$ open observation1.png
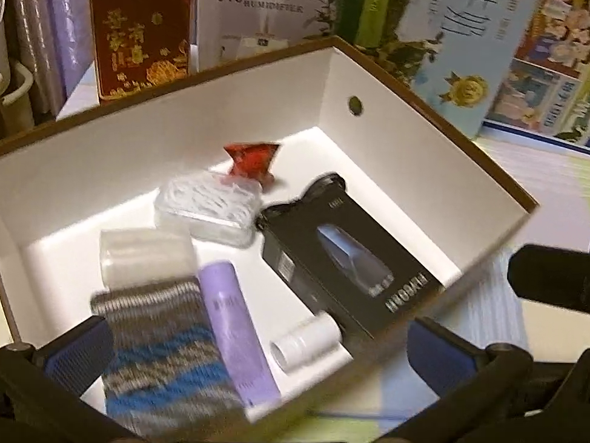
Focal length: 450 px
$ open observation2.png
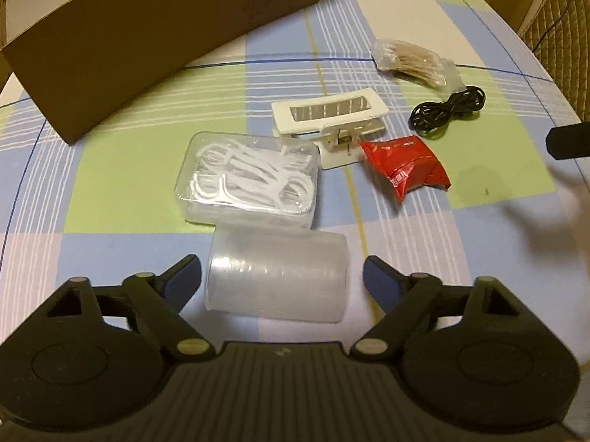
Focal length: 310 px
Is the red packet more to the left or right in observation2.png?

right

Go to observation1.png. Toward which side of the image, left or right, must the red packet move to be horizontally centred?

right

